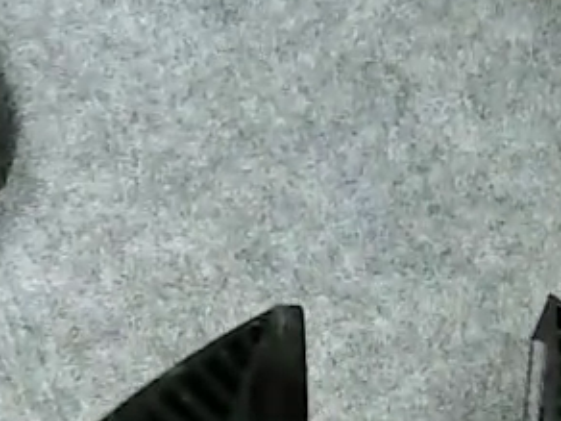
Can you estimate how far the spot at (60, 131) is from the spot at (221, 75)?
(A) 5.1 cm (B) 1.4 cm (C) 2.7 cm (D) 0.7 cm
(A) 5.1 cm

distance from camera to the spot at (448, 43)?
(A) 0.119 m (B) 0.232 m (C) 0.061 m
(B) 0.232 m

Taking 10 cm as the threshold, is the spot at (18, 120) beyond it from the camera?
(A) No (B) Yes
(B) Yes

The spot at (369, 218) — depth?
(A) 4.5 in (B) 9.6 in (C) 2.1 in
(B) 9.6 in

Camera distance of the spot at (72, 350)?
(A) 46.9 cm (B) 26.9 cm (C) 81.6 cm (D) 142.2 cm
(B) 26.9 cm

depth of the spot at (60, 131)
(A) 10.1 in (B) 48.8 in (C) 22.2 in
(A) 10.1 in

